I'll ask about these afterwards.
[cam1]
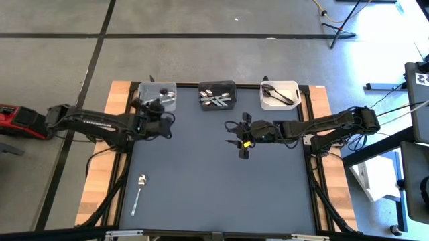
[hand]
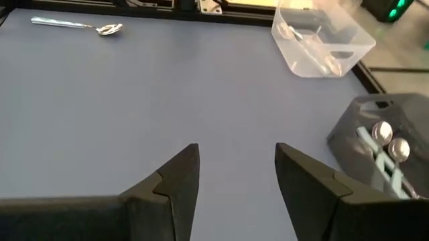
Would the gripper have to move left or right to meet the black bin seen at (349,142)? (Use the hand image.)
Right.
